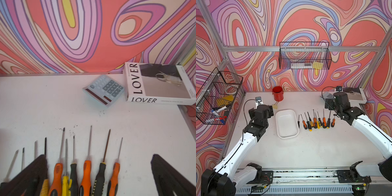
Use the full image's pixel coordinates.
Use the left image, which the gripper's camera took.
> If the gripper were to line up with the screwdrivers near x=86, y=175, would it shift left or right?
left
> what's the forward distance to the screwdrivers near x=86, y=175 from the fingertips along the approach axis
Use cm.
~11.3 cm
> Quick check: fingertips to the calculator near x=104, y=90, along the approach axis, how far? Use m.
~0.344 m
